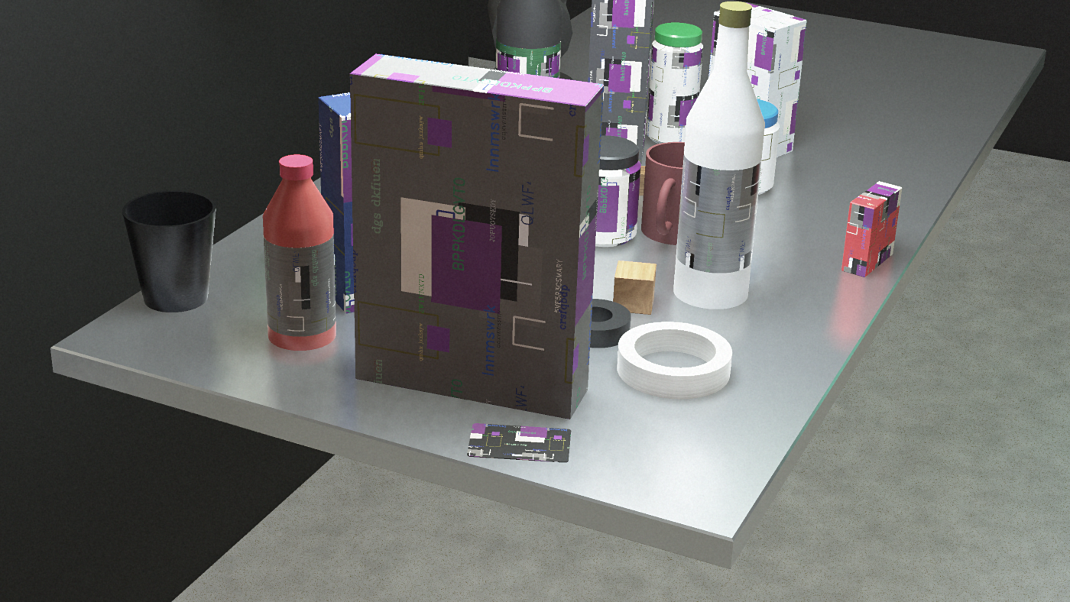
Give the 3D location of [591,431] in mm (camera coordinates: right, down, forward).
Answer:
(50, 113, 1443)

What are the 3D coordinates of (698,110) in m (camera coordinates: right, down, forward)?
(0.157, -0.183, 1.593)

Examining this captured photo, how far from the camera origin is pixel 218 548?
249.0 cm

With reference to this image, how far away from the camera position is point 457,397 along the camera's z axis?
1.49 metres

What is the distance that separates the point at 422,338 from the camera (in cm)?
147.0

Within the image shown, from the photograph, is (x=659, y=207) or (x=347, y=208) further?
(x=659, y=207)

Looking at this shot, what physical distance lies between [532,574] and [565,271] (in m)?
1.18

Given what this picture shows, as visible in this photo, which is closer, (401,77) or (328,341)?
(401,77)

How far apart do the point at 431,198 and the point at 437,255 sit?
5.3 cm

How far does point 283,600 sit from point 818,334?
3.598 feet

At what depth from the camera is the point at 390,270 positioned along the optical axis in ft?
4.76

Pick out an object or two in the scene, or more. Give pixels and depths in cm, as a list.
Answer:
- box (871,228): 171.3 cm
- card (520,442): 142.1 cm

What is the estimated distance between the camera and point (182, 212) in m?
1.65

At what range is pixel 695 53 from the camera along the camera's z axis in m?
2.01

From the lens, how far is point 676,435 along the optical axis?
56.72 inches

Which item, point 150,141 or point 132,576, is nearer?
point 150,141

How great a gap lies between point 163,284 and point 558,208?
17.46 inches

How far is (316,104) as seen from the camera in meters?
2.47
